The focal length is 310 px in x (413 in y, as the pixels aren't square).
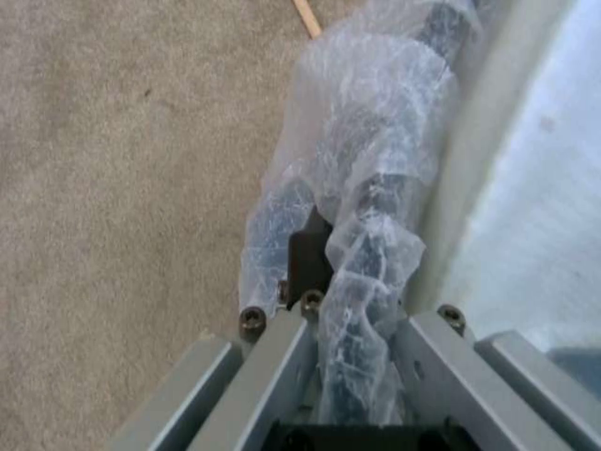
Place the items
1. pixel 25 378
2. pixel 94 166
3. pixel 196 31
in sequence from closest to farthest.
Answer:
pixel 25 378 → pixel 94 166 → pixel 196 31

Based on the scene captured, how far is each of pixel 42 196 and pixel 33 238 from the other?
0.039 meters

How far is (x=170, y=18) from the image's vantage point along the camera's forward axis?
1.441ft

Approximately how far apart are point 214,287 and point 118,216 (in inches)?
5.37

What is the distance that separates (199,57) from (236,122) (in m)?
0.091

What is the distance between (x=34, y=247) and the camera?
35.6 centimetres

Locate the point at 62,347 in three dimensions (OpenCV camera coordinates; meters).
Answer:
(-0.267, 0.102, 0.342)

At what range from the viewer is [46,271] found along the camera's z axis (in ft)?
1.157

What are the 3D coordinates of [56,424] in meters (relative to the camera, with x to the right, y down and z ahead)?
(-0.264, 0.161, 0.327)

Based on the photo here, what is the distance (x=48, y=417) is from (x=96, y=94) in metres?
0.296

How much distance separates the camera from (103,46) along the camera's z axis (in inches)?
16.39

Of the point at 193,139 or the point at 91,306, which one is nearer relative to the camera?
the point at 91,306

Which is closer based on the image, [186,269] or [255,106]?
[186,269]

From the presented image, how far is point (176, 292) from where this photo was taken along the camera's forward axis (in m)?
0.371

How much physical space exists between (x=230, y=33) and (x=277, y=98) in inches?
4.01

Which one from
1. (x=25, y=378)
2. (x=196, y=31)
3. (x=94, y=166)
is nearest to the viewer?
(x=25, y=378)

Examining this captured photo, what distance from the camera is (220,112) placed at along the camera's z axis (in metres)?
0.421

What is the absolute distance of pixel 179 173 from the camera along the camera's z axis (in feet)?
1.304

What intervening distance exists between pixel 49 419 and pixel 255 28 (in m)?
0.449

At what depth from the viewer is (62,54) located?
407mm

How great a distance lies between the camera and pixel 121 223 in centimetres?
37.5

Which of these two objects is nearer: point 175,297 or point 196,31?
point 175,297

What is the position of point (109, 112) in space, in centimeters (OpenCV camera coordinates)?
(-24.9, -11.3, 39.8)
